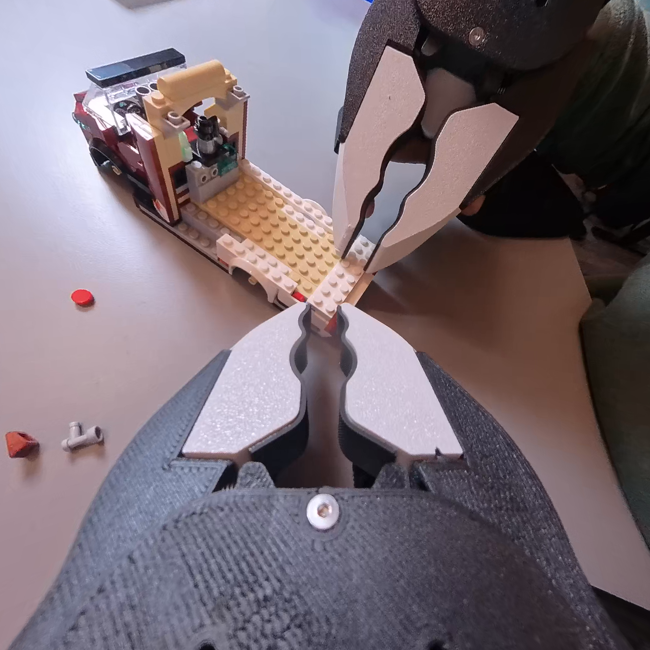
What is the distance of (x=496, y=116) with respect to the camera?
119 mm

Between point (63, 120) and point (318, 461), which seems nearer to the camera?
point (318, 461)

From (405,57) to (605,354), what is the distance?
0.247 meters

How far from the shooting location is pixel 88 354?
0.414 ft

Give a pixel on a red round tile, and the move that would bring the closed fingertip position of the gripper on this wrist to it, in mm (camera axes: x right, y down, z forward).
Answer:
(82, 297), offset (-117, -4, -12)

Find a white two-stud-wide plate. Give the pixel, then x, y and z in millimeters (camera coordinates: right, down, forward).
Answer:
(339, 285), at (8, -23, 157)

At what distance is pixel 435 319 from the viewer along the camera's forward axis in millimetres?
196

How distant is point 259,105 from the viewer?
0.787 ft

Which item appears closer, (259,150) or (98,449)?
(98,449)

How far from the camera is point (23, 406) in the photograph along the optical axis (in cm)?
11.2

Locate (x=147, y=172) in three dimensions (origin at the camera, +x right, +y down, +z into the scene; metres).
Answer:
(-0.089, -0.077, 0.137)

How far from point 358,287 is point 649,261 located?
0.265 meters

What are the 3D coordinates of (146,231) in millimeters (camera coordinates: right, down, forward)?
(-105, -55, 160)

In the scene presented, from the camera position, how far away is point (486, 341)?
203mm

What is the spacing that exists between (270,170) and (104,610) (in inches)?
9.29

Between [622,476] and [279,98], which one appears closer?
[622,476]

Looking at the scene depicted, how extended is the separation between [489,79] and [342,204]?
0.259 feet

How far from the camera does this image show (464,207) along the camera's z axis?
0.132 meters

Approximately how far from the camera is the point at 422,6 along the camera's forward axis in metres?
0.111

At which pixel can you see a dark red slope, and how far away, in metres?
(21, 443), 0.101 metres

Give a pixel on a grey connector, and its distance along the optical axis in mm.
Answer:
(82, 436), 110 mm
